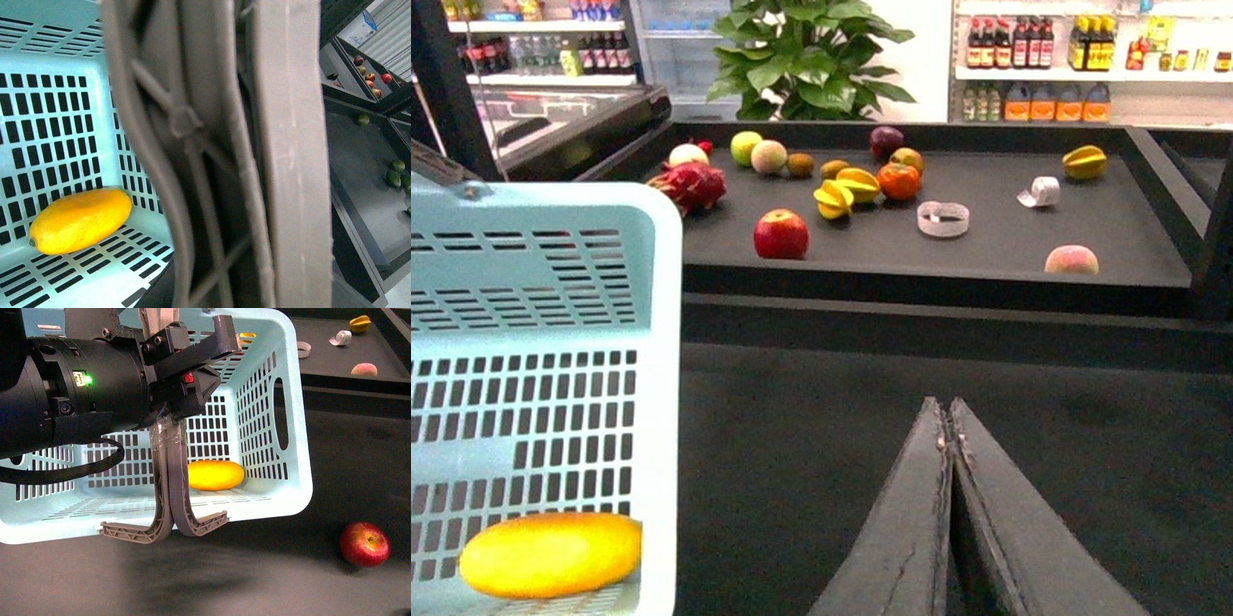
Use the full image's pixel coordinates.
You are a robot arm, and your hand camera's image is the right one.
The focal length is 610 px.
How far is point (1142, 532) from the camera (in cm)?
57.5
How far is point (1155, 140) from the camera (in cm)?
137.6
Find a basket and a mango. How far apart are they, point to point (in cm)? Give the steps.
Basket: pixel (530, 364), depth ≈ 52.6 cm
Mango: pixel (552, 555), depth ≈ 40.1 cm
Offset across the image ≈ 14.0 cm
Depth offset = 52.6 - 40.1 = 12.5 cm
Straight-line distance = √(offset across the image² + depth offset²) = √(14.0² + 12.5²) = 18.8 cm
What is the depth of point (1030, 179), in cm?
130.2
